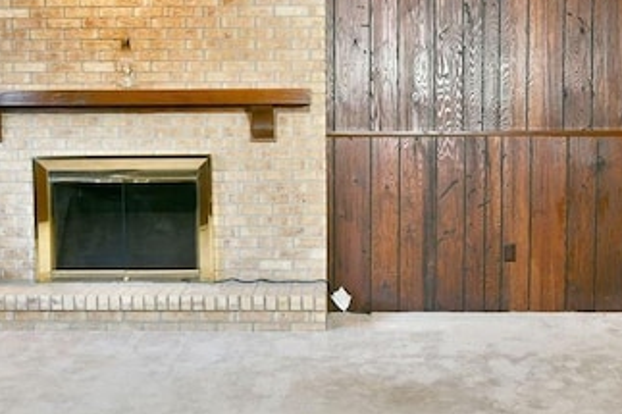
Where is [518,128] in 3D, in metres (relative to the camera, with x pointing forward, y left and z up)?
(4.21, -1.25, 0.48)

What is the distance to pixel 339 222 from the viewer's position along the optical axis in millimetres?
4324

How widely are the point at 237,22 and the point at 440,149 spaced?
141cm

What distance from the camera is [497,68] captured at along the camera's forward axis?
416 centimetres

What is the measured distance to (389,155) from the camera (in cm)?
426

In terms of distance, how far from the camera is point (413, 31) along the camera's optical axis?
4.14 metres

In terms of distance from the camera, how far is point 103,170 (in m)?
4.21

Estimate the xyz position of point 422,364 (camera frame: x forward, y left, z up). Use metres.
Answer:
(3.49, -0.54, -0.75)

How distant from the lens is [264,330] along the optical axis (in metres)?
4.00

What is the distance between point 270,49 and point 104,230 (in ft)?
4.74

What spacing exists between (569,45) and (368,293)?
1.91 metres

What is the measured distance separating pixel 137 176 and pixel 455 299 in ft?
6.67

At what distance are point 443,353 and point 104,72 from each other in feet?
8.03

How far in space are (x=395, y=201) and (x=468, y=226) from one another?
467 mm

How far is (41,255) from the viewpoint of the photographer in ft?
14.0

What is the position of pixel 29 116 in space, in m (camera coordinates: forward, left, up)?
(4.18, 1.64, 0.54)

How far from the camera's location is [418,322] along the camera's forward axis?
13.6 ft

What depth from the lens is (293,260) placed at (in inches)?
166
